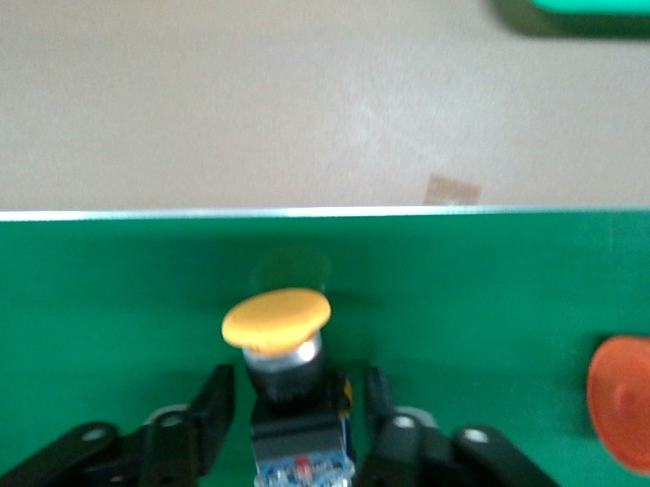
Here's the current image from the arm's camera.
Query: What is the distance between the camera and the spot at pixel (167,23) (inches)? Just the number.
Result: 8.3
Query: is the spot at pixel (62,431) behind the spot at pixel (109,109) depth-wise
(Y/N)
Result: N
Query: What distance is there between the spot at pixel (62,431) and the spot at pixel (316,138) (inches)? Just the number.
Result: 7.1
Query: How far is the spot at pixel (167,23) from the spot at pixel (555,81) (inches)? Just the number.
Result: 8.3
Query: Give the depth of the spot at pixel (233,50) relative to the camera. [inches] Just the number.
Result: 8.3
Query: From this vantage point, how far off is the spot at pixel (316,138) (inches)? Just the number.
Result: 8.5
